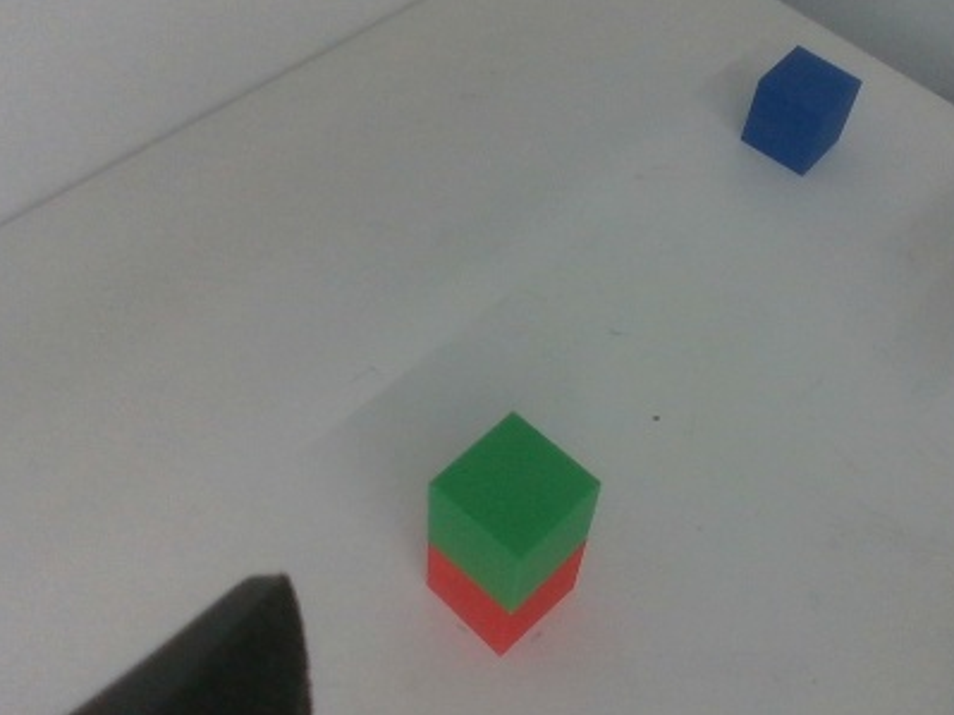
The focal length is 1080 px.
**Question:** What is the lateral distance, with direction, from the gripper tips to the green cube at <512, 498> (inches)? Use signs: + is right.
**Answer:** -1.5

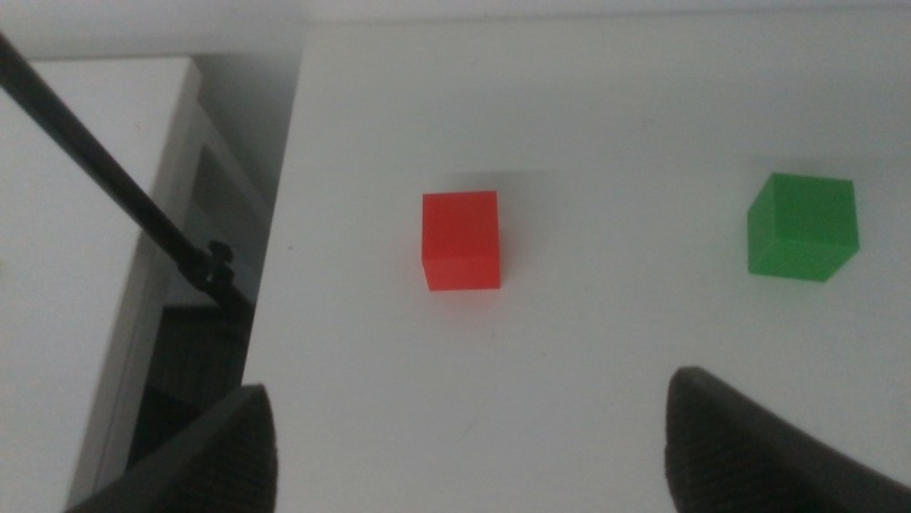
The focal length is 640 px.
**Question:** What is the lateral distance, with direction, from the gripper tips to the black pole at <204, 268> (inches)? Positive means right.
**Answer:** -8.0

